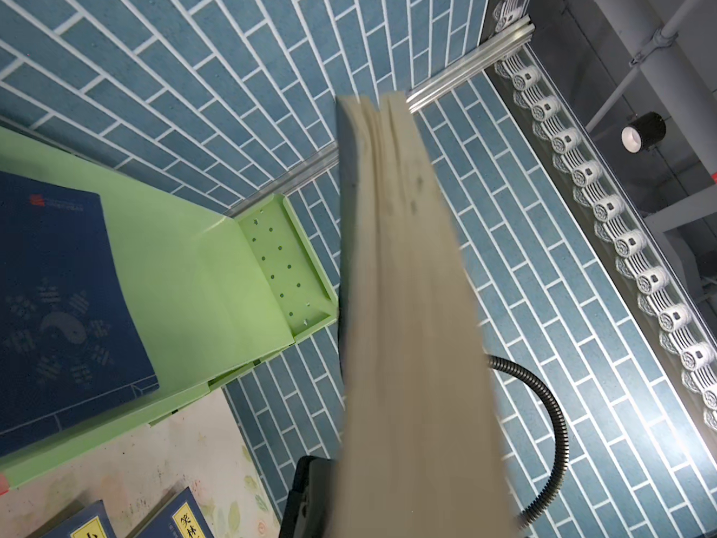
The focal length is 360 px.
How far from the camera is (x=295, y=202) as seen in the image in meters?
0.868

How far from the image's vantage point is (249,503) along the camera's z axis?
691 millimetres

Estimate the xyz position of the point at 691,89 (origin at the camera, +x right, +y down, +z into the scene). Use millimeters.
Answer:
(1707, -853, 1857)

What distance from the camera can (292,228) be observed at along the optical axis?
0.553 meters

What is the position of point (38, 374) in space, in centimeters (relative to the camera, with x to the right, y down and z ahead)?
(-15.6, 4.8, 18.2)

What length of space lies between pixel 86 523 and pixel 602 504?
858 millimetres

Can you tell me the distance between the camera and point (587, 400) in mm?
700

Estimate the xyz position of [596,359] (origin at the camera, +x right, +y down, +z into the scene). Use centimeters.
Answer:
(47.9, 17.1, 70.4)

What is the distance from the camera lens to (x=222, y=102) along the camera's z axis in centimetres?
60.2

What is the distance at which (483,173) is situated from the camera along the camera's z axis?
793mm

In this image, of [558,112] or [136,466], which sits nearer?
[136,466]

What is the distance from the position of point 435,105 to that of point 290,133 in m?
0.334

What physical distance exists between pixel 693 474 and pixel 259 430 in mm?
896

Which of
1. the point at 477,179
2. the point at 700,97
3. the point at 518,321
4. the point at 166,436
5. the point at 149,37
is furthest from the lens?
the point at 700,97

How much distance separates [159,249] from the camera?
34.5 centimetres

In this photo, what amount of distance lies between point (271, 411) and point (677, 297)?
2.866ft

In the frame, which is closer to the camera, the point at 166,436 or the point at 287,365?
the point at 166,436

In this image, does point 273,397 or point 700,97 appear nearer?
point 273,397

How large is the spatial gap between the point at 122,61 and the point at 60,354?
1.366ft

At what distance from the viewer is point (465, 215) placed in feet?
2.594

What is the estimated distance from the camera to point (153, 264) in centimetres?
32.5

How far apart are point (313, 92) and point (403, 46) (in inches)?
7.37

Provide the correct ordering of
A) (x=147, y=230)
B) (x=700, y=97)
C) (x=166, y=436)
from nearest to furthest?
1. (x=147, y=230)
2. (x=166, y=436)
3. (x=700, y=97)
